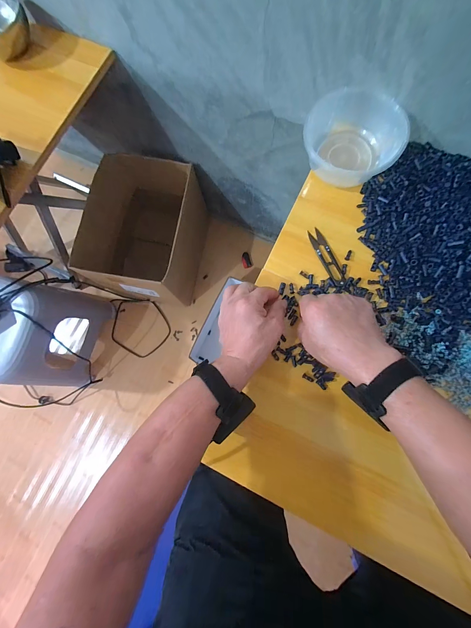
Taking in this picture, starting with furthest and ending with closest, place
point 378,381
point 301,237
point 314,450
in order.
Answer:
point 301,237, point 314,450, point 378,381

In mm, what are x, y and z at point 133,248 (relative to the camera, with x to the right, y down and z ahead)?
(-370, -238, 941)

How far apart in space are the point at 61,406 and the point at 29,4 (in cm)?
105.3

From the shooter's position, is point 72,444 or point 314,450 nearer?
point 314,450

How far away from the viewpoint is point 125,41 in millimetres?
488

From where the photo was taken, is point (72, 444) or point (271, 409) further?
point (72, 444)

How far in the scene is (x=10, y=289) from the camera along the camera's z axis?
2.185ft

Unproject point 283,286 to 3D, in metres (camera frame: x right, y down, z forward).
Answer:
(0.074, -0.042, 0.401)

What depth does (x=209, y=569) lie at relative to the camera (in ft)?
1.105

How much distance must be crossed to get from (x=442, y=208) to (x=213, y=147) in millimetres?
513

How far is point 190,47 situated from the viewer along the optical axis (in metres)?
0.450

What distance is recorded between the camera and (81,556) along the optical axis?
0.652 ft

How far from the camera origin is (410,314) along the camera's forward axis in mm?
375

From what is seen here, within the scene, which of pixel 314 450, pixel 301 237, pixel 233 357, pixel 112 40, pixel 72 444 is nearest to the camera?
pixel 233 357

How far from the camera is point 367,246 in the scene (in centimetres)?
40.0

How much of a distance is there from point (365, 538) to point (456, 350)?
0.279 meters

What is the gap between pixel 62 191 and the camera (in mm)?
1039

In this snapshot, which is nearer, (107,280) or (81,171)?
(107,280)

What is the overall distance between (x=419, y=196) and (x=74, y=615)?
0.591 meters

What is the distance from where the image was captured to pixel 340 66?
377 mm

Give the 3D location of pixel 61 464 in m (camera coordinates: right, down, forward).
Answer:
(-0.607, 0.527, 0.904)

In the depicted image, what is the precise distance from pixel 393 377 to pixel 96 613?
1.008 ft

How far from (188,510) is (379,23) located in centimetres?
69.8
